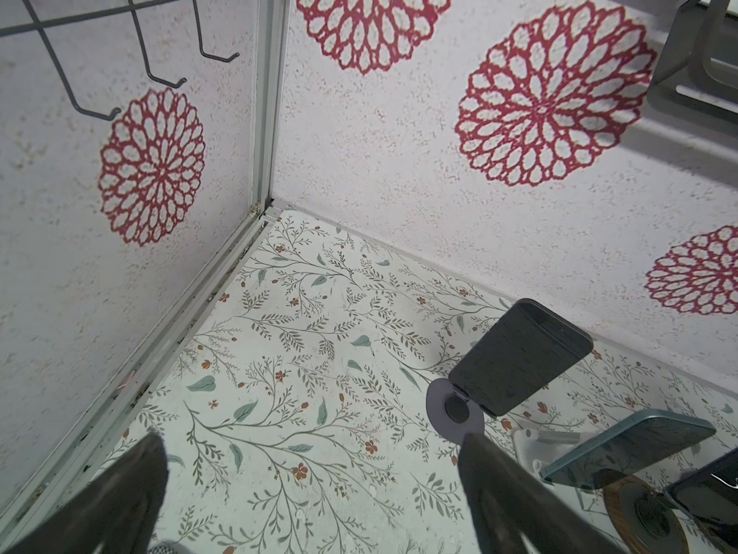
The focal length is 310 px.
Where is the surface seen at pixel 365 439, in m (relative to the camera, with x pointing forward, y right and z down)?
(0.386, -0.008, 0.187)

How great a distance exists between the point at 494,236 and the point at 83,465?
0.655 m

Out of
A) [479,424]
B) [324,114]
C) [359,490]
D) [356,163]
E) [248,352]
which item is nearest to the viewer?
[359,490]

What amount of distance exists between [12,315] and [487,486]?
346 millimetres

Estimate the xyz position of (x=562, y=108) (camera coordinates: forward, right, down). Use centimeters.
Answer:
(44.8, 24.4, -20.5)

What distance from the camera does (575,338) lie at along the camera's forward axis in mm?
322

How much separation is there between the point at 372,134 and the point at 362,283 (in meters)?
0.231

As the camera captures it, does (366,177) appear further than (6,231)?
Yes

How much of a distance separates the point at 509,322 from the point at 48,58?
1.434ft

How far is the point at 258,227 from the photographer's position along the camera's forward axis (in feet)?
1.865

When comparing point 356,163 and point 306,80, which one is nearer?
point 306,80

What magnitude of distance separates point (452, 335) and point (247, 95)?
1.581ft

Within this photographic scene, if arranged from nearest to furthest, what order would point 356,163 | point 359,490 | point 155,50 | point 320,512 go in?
1. point 155,50
2. point 320,512
3. point 359,490
4. point 356,163

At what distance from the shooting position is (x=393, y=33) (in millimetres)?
424

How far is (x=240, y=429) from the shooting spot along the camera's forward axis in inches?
13.46

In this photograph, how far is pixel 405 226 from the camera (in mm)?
615

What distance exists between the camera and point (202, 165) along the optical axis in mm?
400

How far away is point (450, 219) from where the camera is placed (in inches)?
23.11

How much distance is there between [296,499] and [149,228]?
0.335 m

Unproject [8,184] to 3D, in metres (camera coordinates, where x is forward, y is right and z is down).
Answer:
(0.177, -0.253, -0.061)

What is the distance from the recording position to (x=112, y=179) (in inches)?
10.31

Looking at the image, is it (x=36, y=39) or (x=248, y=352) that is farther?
(x=248, y=352)

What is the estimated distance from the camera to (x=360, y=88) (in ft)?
1.550
